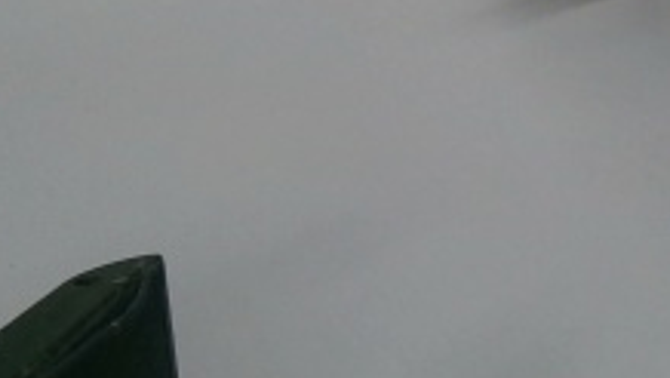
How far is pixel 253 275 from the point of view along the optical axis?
0.631 ft

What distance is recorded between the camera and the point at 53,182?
218 millimetres

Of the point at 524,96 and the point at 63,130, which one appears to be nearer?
the point at 63,130

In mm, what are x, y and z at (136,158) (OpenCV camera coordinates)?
(-63, -9, 228)

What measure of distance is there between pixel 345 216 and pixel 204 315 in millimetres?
54

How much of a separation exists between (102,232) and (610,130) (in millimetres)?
180

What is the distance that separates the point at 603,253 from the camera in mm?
200

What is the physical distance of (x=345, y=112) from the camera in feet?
0.817

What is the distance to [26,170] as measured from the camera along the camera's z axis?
22.2 cm

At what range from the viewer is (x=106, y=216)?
0.208 m

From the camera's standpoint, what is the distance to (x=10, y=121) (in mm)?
240

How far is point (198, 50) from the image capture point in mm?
276

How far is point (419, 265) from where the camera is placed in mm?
196

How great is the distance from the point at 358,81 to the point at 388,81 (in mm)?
12

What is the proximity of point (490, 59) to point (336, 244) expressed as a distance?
123mm

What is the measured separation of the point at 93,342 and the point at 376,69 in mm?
213

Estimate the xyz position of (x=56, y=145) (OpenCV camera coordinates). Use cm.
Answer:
(-8.9, -1.3, 23.1)

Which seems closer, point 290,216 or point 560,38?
point 290,216

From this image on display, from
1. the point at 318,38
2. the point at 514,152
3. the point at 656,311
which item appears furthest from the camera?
the point at 318,38

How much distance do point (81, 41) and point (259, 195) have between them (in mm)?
112

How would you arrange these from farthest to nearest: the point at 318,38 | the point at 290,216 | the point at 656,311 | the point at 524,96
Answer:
the point at 318,38 > the point at 524,96 > the point at 290,216 > the point at 656,311

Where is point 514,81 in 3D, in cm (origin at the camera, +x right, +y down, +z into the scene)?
(7.3, -4.3, 26.7)

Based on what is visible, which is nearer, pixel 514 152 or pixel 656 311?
pixel 656 311
